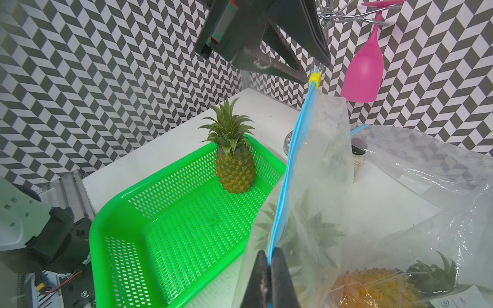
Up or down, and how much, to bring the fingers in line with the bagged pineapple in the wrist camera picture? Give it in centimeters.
down: 16.8
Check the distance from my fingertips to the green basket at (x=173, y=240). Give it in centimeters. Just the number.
36.9
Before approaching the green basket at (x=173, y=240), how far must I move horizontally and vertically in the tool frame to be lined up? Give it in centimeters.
left: 19.1 and down: 23.8
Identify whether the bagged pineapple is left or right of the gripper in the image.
right
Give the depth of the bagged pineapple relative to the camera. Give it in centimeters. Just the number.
23.8
